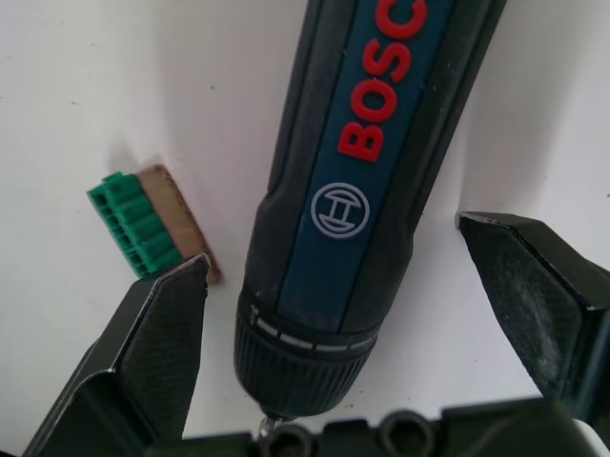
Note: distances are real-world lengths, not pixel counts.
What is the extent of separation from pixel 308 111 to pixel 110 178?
77 millimetres

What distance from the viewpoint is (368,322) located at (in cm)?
9.2

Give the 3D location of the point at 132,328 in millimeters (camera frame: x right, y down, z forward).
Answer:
(-31, 19, 67)

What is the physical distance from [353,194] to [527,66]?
0.056 m

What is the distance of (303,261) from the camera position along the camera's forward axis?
0.085 meters

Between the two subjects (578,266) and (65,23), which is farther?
(65,23)

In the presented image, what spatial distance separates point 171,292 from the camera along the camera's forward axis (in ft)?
0.279

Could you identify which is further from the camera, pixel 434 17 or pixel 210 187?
pixel 210 187

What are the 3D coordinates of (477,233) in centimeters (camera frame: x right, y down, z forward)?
(4.2, 0.2, 9.1)

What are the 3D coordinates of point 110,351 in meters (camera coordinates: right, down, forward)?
(-0.033, 0.021, 0.063)

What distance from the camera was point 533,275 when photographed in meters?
0.072

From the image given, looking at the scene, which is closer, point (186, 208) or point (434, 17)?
point (434, 17)

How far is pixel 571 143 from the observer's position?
0.093 meters

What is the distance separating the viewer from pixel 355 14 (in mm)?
67

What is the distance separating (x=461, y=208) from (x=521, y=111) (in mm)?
28

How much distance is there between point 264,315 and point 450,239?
0.187 feet

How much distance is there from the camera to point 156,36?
0.350 feet

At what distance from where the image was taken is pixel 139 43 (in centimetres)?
10.9

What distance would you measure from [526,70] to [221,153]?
0.283 ft

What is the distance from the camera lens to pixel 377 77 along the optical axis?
68 mm

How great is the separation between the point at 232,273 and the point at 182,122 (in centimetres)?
5.4
